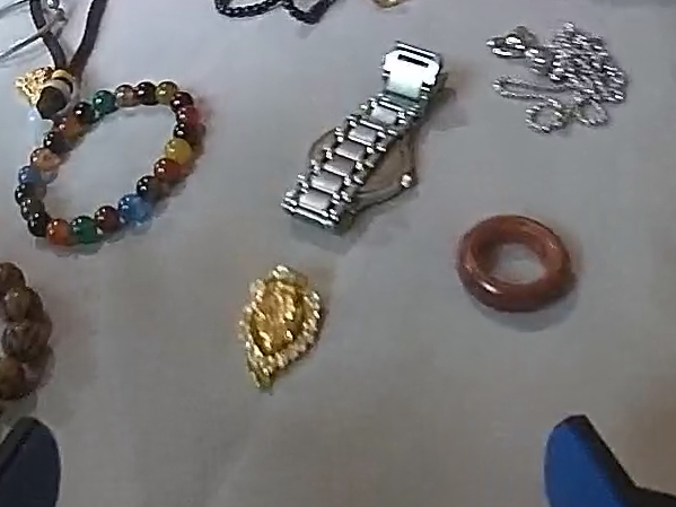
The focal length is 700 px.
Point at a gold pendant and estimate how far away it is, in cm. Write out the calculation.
Location: (284, 314)
Edge pixels: (245, 350), (312, 288)
Size in the image = sqrt((312 - 245)^2 + (350 - 288)^2) = 91 px
Actual size: about 2.3 cm
Depth = focal length * actual size / size in the image = 700 * 2.3 / 91 = 17.7 cm
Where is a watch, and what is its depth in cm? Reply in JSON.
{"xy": [359, 166], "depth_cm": 19.8}
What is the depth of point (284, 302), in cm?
17.5
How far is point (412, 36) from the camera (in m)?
0.246
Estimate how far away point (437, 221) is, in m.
0.192
